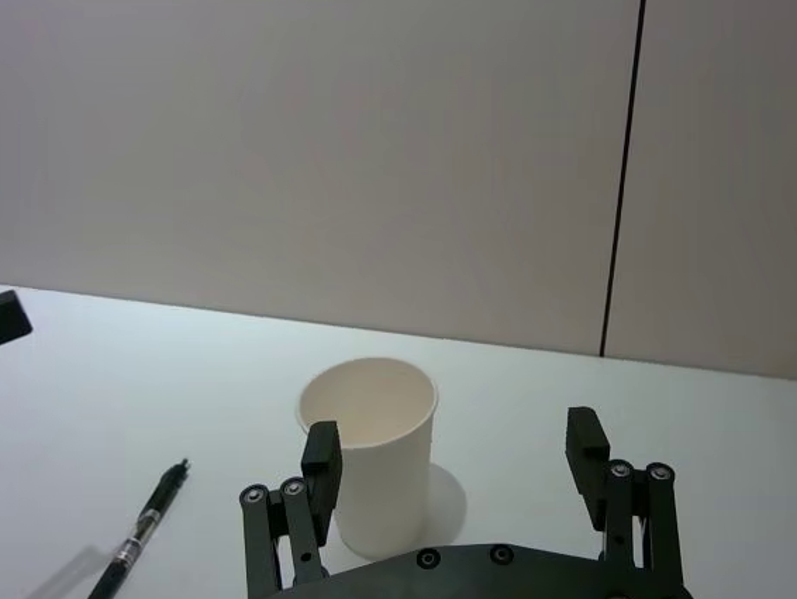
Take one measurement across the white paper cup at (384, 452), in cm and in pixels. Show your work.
Actual size: about 13.1 cm
Opposite edges: (351, 361), (416, 539)
Size in pixels = sqrt((416 - 351)^2 + (539 - 361)^2) = 189 px
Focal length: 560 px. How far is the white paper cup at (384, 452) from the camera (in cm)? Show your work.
Depth = focal length * actual size / size in pixels = 560 * 13.1 / 189 = 38.8 cm
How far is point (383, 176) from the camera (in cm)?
53.8
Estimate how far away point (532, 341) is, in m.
0.580
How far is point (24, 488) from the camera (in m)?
0.437
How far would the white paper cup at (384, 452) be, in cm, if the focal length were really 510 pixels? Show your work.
Depth = focal length * actual size / size in pixels = 510 * 13.1 / 189 = 35.3 cm
